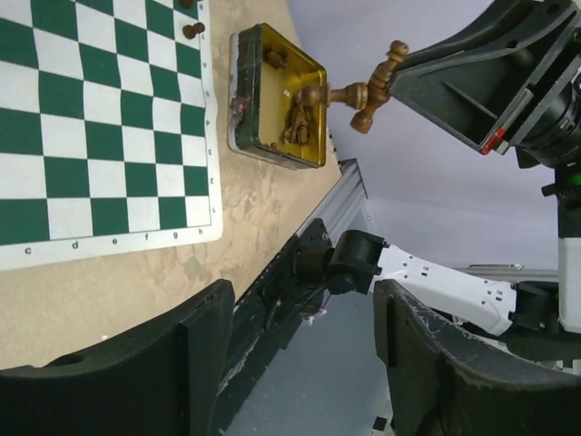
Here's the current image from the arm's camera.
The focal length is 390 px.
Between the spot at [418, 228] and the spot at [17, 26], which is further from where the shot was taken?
The farther one is the spot at [418, 228].

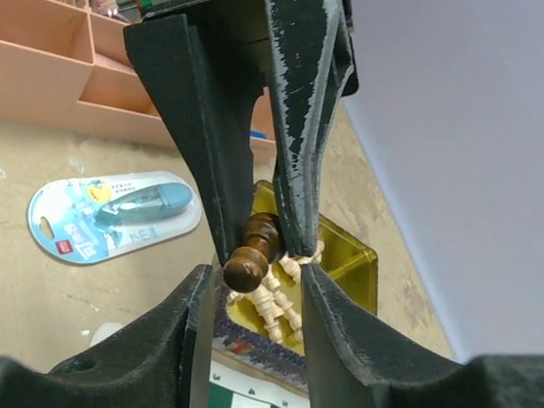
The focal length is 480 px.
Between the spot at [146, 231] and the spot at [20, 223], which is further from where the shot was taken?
The farther one is the spot at [146, 231].

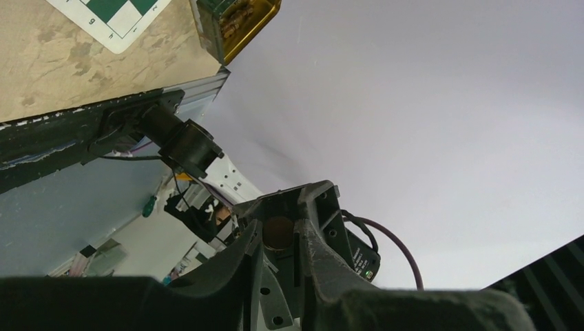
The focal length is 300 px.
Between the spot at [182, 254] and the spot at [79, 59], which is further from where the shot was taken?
The farther one is the spot at [182, 254].

